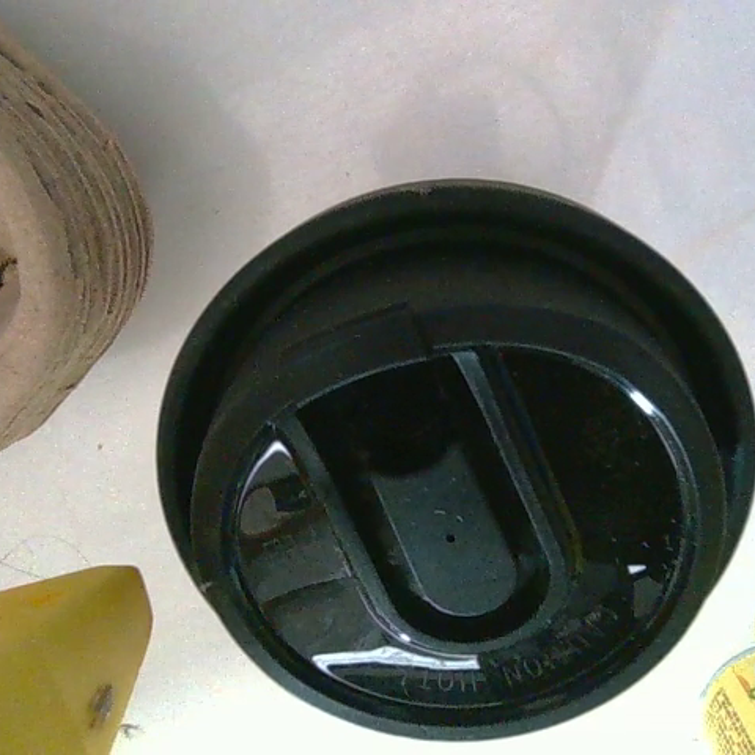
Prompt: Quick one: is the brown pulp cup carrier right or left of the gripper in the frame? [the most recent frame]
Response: left

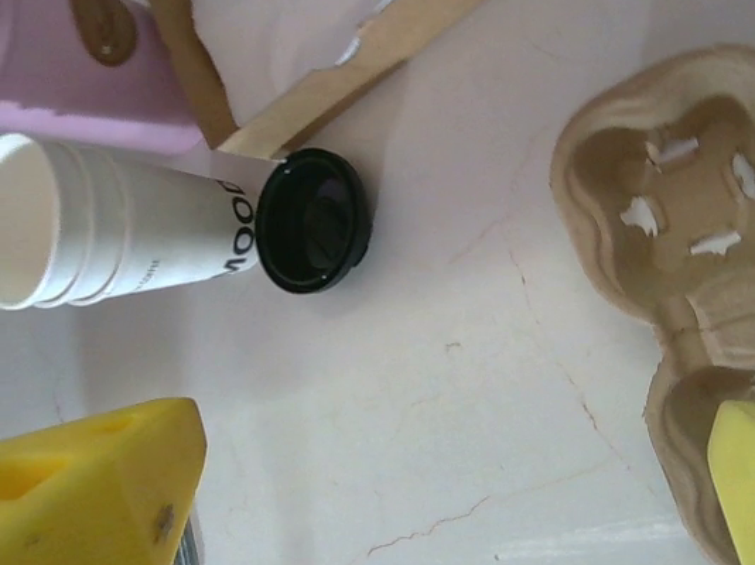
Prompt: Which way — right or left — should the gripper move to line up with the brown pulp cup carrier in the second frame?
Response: right

